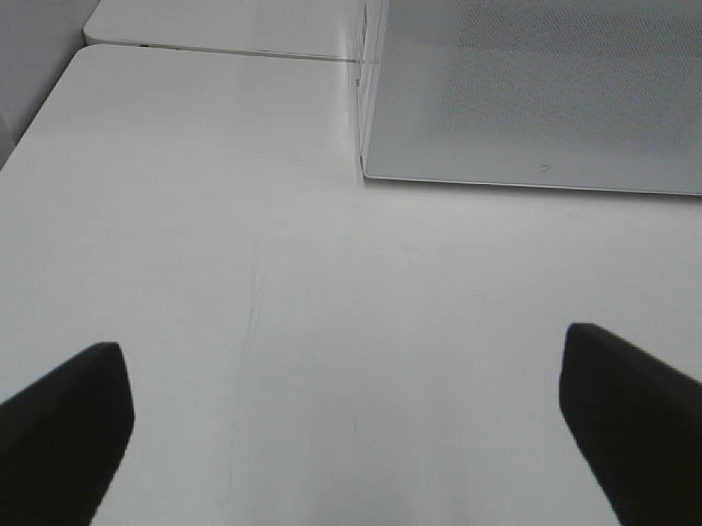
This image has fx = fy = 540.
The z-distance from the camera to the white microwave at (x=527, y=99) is 46.2 centimeters.
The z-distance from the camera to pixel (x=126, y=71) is 63.5 centimeters.
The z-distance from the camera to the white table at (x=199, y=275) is 44.4 centimeters.
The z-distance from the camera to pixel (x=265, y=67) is 66.3 centimeters.
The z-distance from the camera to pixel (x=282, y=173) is 53.6 centimeters.
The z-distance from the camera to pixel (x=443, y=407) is 38.2 centimeters.
